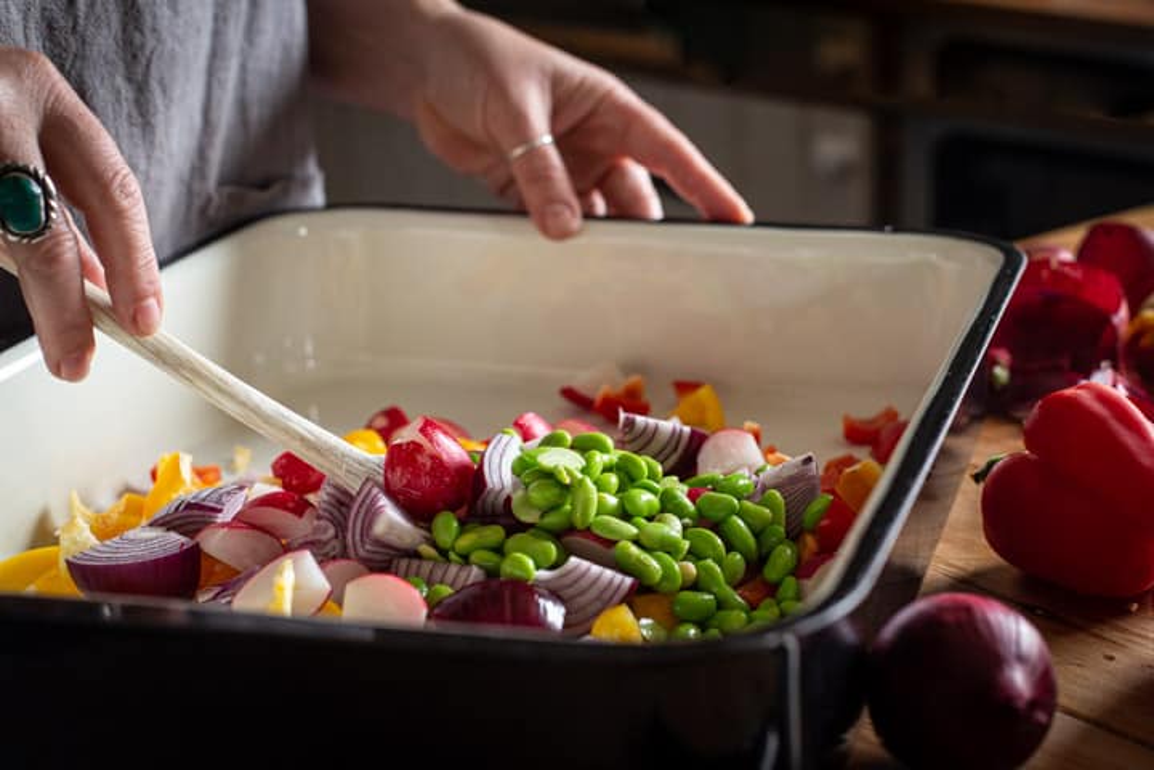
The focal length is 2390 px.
range to the point at (369, 68):
1.45 m
closest to lens, the halved radish at (302, 586) or the point at (374, 66):
the halved radish at (302, 586)
the halved radish at (302, 586) / the sliced red onion at (140, 565) distance:
0.09 m
the sliced red onion at (140, 565) distance from viewpoint:
1.00 m
camera-to-point at (465, 299) distance:
1.33 m
camera depth of the point at (137, 393):
1.23 m
